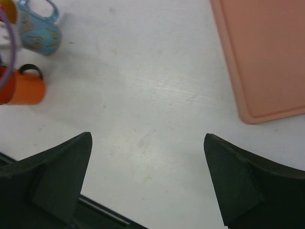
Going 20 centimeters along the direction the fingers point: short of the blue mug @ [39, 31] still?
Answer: Yes.
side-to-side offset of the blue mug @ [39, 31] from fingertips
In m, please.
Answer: Around 0.243 meters to the left.
